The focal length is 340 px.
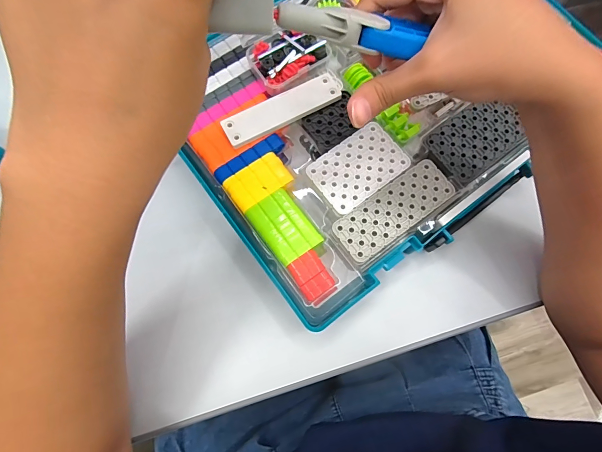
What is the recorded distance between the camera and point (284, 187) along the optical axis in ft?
0.91

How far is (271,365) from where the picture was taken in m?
0.28

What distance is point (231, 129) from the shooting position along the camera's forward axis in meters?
0.28

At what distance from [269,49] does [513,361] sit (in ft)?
3.07

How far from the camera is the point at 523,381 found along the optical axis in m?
0.82

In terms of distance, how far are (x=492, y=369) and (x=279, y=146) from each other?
390 millimetres

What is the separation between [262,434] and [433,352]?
0.23 metres

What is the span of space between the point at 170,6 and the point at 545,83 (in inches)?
6.77

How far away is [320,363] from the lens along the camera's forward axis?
0.28 meters

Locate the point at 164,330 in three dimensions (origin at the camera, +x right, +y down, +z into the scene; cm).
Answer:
(-11.4, 8.8, 28.4)

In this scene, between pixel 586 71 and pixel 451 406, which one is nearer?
pixel 586 71

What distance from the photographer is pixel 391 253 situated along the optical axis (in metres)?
0.26

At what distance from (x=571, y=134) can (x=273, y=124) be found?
19.8cm

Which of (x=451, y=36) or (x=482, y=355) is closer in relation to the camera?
(x=451, y=36)

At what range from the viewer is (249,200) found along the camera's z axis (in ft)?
0.88

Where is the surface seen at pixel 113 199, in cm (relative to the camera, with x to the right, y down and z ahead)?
(-7.5, -1.1, 13.9)

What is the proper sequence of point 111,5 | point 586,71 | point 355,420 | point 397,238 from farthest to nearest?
point 355,420, point 397,238, point 586,71, point 111,5

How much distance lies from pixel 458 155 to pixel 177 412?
12.13 inches

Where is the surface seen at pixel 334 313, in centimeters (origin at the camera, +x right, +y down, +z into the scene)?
(2.5, 6.6, 25.1)

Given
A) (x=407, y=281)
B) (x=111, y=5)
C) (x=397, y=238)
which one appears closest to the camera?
(x=111, y=5)

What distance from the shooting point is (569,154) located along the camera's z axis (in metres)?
0.19

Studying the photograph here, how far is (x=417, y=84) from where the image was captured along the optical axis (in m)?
0.18
